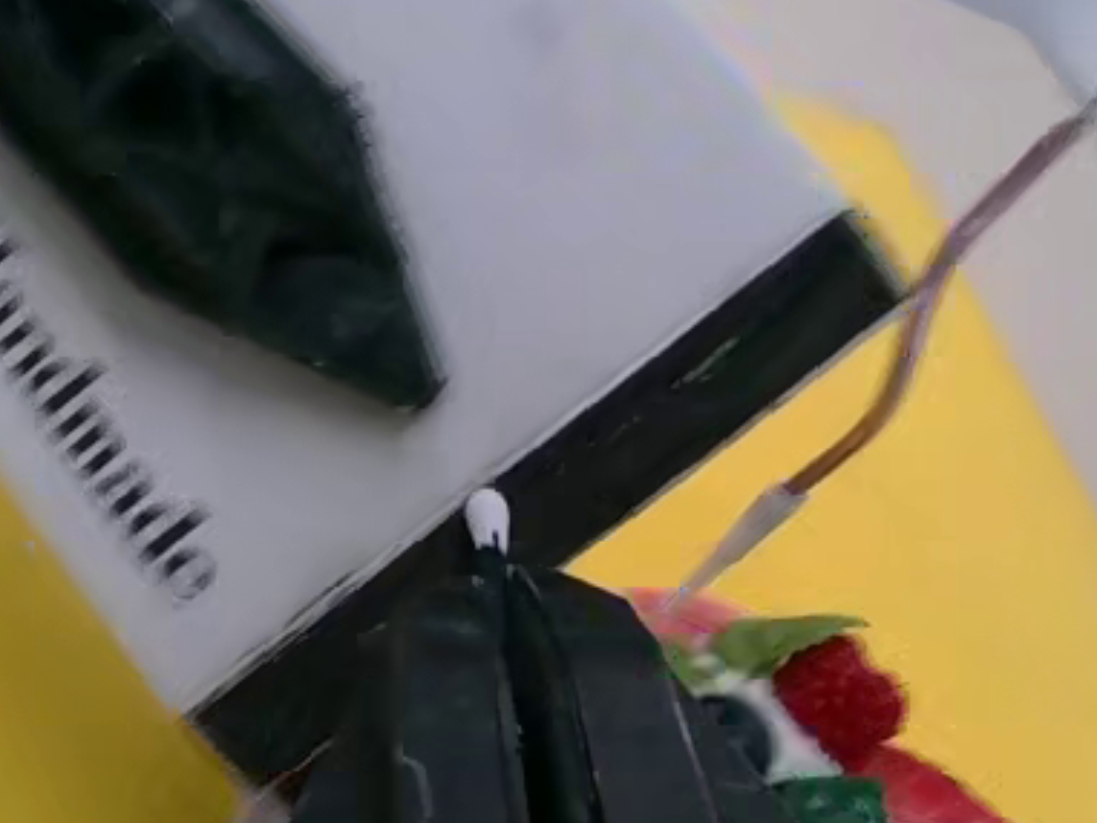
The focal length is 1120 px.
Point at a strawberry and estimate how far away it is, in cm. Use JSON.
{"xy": [847, 703], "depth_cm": 15.9}
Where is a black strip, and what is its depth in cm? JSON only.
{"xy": [738, 364], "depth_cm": 10.6}
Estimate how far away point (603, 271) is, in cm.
10.6
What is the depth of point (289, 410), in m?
0.112
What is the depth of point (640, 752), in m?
0.069
